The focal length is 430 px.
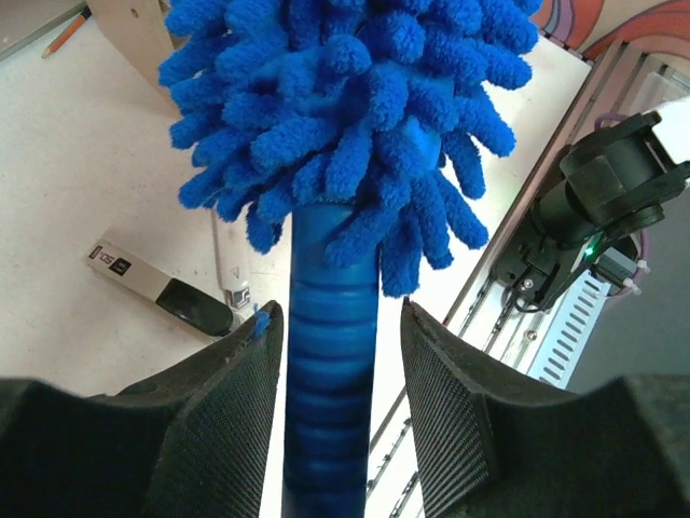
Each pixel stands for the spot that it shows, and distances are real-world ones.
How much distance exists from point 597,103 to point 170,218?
1.716ft

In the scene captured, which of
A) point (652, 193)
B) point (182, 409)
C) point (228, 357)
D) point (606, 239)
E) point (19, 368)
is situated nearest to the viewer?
point (182, 409)

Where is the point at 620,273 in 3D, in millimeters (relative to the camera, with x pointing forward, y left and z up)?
(447, -293, -16)

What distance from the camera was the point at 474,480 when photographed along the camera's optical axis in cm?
7.5

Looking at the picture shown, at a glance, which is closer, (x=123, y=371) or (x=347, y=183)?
(x=347, y=183)

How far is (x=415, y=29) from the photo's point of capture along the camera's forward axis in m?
0.096

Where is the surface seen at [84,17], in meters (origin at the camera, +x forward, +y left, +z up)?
(0.462, 0.288, 0.265)

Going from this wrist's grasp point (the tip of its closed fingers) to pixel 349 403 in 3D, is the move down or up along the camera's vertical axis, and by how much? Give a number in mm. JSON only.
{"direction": "down", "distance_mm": 25}

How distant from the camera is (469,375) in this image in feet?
0.274

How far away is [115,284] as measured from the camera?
15.18 inches

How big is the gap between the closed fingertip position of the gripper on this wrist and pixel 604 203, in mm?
294

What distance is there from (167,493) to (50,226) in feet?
1.379

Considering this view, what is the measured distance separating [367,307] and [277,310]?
1.31 inches

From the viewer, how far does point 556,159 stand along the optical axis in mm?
484

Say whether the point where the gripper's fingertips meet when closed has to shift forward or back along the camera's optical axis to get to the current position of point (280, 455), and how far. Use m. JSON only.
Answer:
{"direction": "forward", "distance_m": 0.210}

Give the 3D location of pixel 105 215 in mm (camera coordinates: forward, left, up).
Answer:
(403, 230, 41)

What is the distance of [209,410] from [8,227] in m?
0.430

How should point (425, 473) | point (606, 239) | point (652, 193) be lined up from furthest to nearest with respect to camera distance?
point (606, 239) → point (652, 193) → point (425, 473)

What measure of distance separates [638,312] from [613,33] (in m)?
0.381

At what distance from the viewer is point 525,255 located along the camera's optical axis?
0.435 m

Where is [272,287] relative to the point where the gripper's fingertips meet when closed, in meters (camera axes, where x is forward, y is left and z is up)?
(0.253, 0.067, -0.010)

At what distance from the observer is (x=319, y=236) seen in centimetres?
12.0

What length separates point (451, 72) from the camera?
0.334 ft

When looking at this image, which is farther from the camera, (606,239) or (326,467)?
(606,239)

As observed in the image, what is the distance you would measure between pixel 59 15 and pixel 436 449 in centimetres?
57.1

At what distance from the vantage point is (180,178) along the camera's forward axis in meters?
0.425

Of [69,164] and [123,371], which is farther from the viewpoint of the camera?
[69,164]
